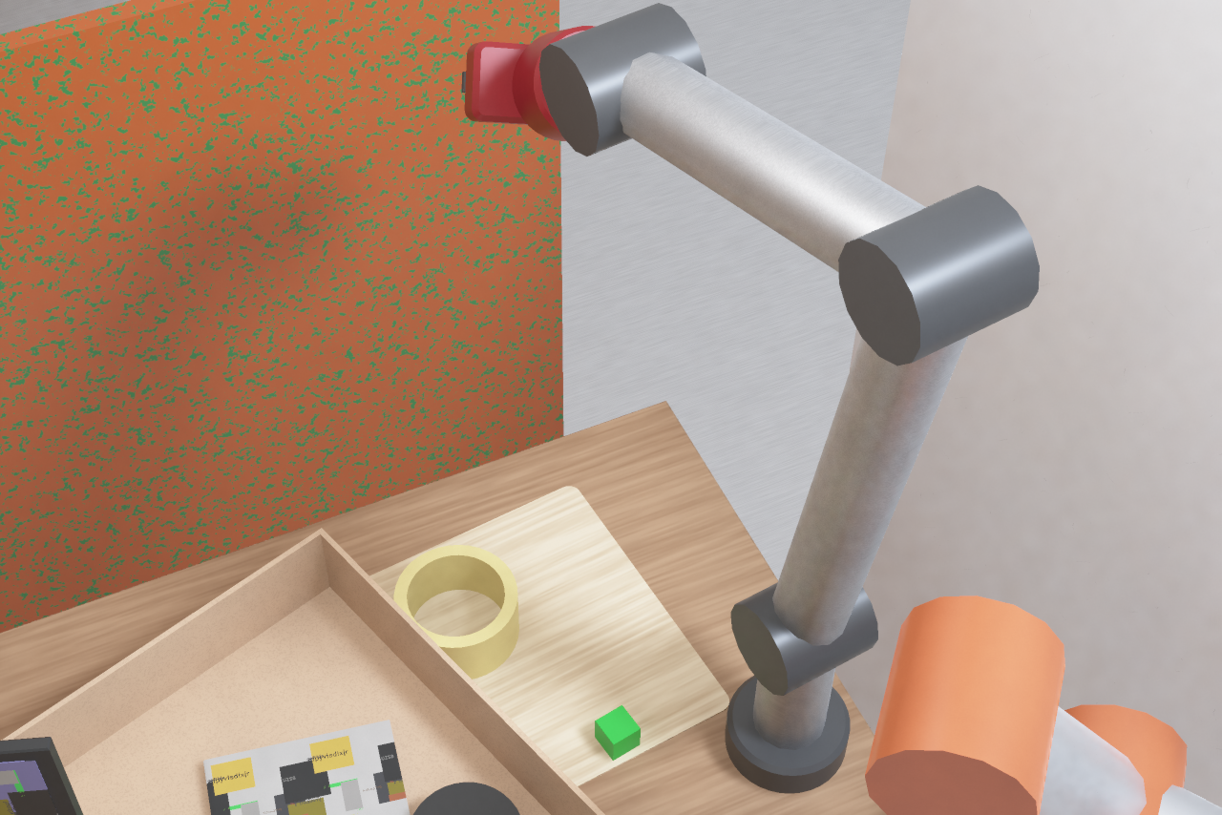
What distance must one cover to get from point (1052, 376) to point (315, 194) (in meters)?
0.654

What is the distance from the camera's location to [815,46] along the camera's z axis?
311.9 cm

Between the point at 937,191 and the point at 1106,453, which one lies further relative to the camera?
the point at 937,191

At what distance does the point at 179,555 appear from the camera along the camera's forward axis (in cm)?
195.6

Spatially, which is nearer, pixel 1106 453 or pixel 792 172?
pixel 792 172

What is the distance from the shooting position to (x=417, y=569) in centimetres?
150.5

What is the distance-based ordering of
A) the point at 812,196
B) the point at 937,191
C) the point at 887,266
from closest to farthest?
the point at 887,266 → the point at 812,196 → the point at 937,191

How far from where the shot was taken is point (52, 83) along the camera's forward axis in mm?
1476

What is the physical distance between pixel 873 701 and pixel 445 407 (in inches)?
21.37

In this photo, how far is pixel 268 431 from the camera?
187.7 cm

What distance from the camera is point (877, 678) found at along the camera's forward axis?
198.0 centimetres

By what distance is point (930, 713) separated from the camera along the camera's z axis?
1008 millimetres

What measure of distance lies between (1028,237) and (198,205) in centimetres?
86.3

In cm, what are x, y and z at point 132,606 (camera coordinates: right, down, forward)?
(-38.3, 15.9, 153.8)

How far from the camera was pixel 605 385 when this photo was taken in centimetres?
265.2

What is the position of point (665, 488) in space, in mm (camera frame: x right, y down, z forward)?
(46, 68, 1621)

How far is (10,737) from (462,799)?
0.327 meters

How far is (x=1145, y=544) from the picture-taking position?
140.1cm

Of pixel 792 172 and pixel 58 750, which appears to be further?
pixel 58 750

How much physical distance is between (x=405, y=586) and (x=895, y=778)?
1.865ft

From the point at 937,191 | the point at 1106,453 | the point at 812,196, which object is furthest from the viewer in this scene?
the point at 937,191

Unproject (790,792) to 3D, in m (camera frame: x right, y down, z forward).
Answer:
(0.133, 0.287, 1.433)

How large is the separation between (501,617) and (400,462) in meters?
0.552
